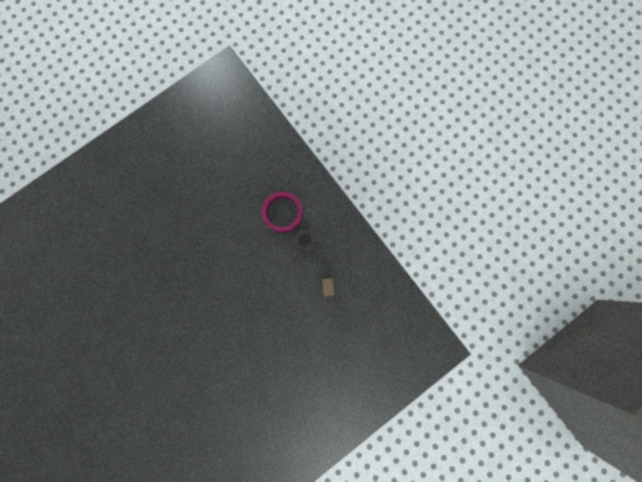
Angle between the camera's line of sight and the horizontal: 83 deg
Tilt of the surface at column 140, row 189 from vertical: 90 deg
